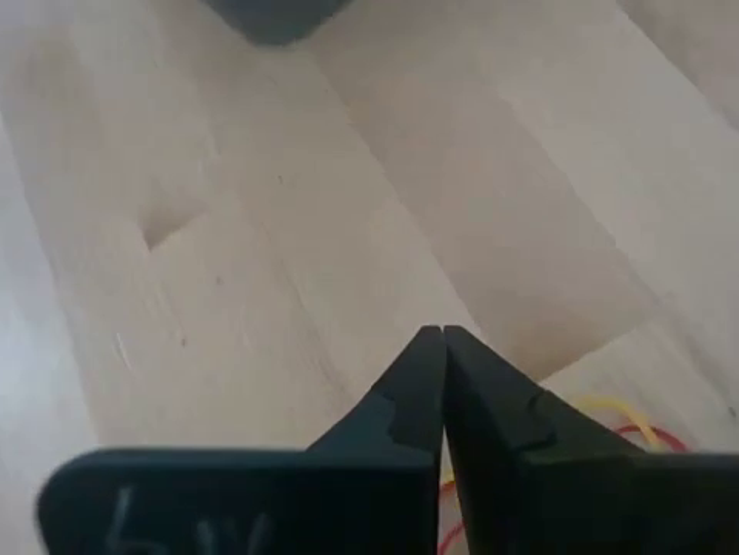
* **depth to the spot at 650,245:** 13.9 centimetres.
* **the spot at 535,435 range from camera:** 6.2 centimetres.
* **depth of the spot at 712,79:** 14.3 centimetres.
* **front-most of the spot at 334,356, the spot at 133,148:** The spot at 334,356.
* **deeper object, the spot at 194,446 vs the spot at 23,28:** The spot at 23,28.
